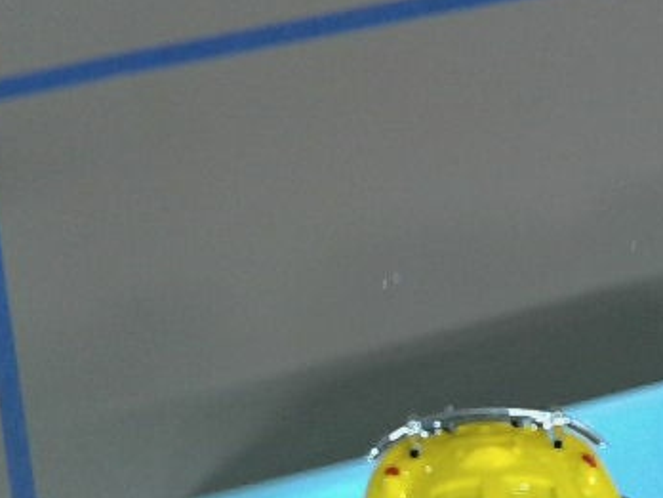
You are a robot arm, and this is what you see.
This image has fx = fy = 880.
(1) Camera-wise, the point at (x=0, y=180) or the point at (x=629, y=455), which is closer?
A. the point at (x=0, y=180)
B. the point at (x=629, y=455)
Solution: B. the point at (x=629, y=455)
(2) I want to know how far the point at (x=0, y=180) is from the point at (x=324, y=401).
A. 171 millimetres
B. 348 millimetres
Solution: A. 171 millimetres
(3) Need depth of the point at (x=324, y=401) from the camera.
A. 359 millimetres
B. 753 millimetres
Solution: A. 359 millimetres
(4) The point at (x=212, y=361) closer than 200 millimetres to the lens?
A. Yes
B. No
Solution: B. No
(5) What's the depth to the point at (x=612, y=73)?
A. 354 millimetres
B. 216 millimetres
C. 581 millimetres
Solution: A. 354 millimetres
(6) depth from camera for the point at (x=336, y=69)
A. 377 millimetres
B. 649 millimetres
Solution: A. 377 millimetres
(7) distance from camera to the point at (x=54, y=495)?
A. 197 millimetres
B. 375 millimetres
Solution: B. 375 millimetres
